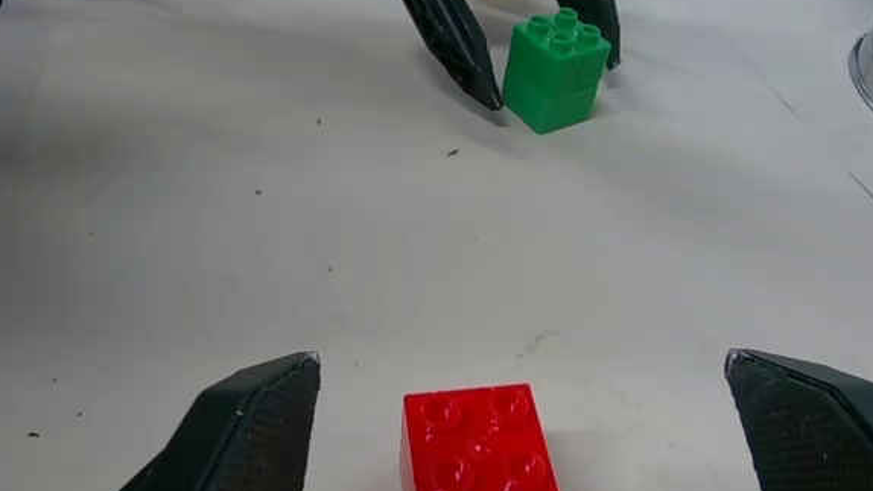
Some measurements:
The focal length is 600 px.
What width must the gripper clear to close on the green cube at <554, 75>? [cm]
That'd be about 4.3 centimeters.
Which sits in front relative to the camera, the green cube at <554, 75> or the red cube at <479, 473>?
I'd say the red cube.
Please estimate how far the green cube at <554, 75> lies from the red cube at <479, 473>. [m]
They're about 0.188 meters apart.
